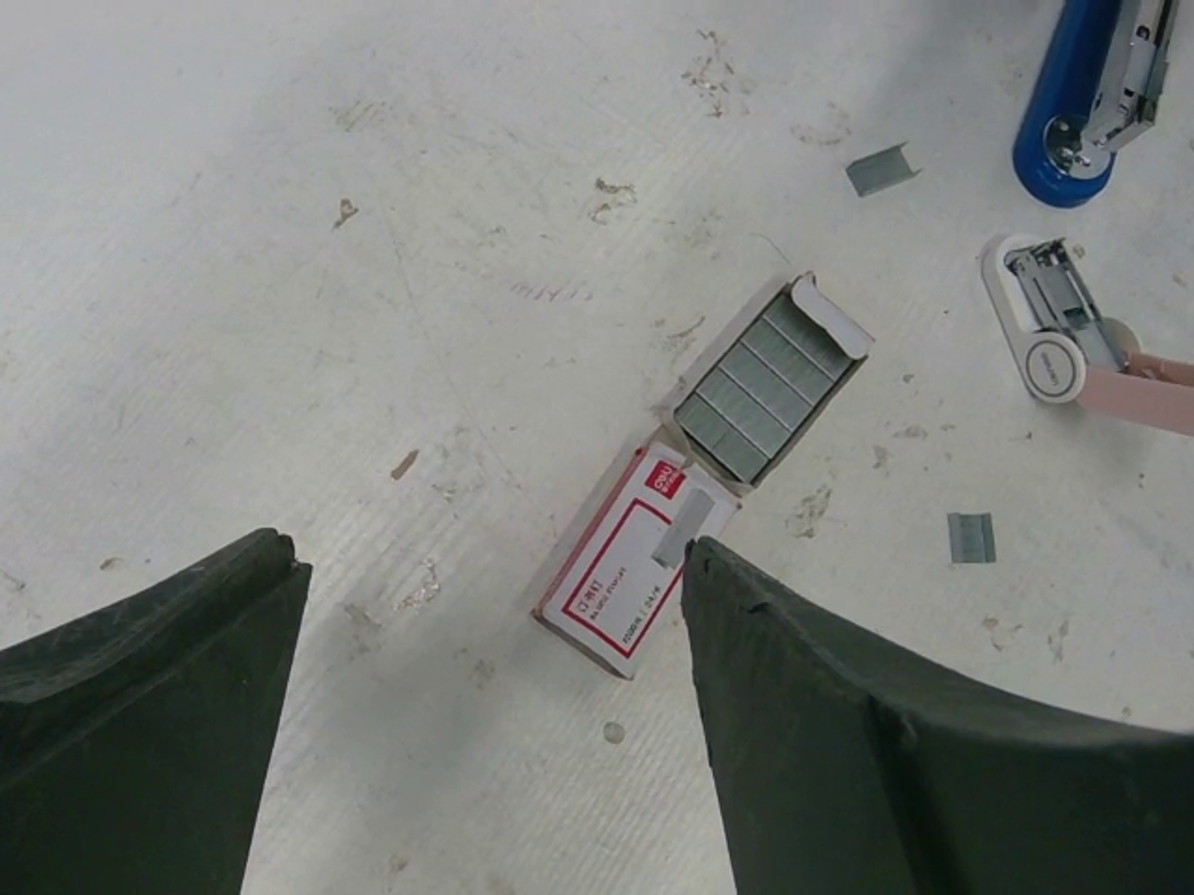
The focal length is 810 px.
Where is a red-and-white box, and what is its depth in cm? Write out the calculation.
Pixel: (668, 504)
Opposite edges: (579, 648), (694, 466)
Apparent size = √((694 − 579)² + (648 − 466)²) = 215 px
Actual size ≈ 6.7 cm
Depth = focal length × actual size / apparent size = 810 × 6.7 / 215 = 25.2 cm
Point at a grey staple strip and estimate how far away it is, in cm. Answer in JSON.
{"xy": [971, 539], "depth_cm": 28.5}
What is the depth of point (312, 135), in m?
0.287
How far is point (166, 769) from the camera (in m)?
0.094
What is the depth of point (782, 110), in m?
0.311
